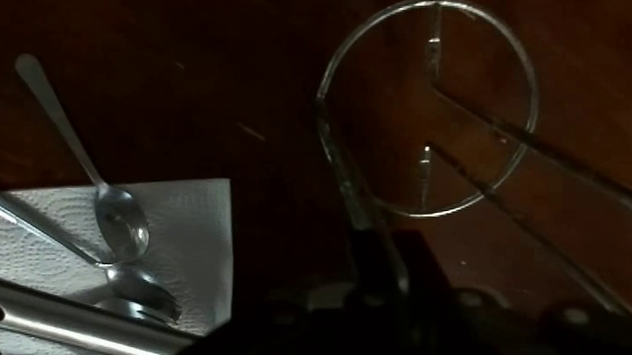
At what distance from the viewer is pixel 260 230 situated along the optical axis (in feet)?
1.355

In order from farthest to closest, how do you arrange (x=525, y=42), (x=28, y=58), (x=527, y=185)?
1. (x=527, y=185)
2. (x=525, y=42)
3. (x=28, y=58)

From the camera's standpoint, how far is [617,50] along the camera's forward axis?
405 mm

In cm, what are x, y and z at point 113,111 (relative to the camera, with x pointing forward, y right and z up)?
(37.3, -12.0, 3.9)

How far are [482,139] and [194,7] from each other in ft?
0.636

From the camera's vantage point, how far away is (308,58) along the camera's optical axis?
0.378 m

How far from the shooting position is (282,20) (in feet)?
1.209

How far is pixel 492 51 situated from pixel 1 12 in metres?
0.282

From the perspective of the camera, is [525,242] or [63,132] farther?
[525,242]

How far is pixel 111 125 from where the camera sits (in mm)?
376

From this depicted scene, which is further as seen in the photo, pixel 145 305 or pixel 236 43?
pixel 145 305

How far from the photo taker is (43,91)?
36.3cm

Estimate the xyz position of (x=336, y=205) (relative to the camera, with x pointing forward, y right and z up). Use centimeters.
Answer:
(41.4, 1.3, -1.8)

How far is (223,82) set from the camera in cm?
37.6

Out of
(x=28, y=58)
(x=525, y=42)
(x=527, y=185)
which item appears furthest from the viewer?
(x=527, y=185)

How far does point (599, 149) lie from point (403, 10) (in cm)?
16.3

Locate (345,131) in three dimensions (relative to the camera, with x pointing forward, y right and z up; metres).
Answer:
(0.398, 0.017, 0.028)

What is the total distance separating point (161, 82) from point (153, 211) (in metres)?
0.081

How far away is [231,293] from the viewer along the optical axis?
1.378 ft

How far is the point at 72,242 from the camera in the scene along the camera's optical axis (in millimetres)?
393

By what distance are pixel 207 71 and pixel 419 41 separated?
0.412 ft

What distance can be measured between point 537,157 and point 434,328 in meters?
0.318

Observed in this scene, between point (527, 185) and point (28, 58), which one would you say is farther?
point (527, 185)
